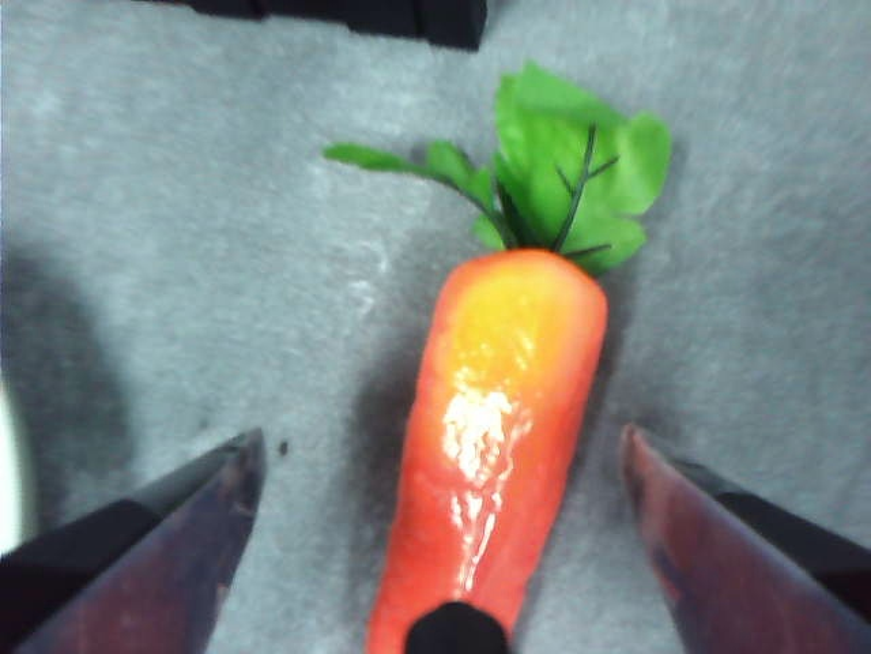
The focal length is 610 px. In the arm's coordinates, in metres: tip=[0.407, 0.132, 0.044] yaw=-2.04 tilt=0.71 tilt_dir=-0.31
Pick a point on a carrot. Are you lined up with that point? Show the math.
Carrot: at (496, 424)
Spot straight below the gripper: (445, 443)
Gap right in the image ≈ 0.011 m
Gap up in the image ≈ 0.002 m
Image right, in the arm's axes = (cos(yaw), sin(yaw)) = (cos(-2.04), sin(-2.04)) = (-0.452, -0.892)
Image up, in the arm's axes = (-sin(yaw), cos(yaw)) = (0.892, -0.452)
Move = gap right × image right + gap up × image up = 0.011 × (-0.452, -0.892) + 0.002 × (0.892, -0.452) = (-0.003, -0.011) m
Target = tip + move = (0.407, 0.132) + (-0.003, -0.011) = (0.404, 0.121) m
Length of the move = √((-0.003)² + (-0.011)²) = 0.011 m
Lined up (within 0.02 m)? 0.011 < 0.02, so yes
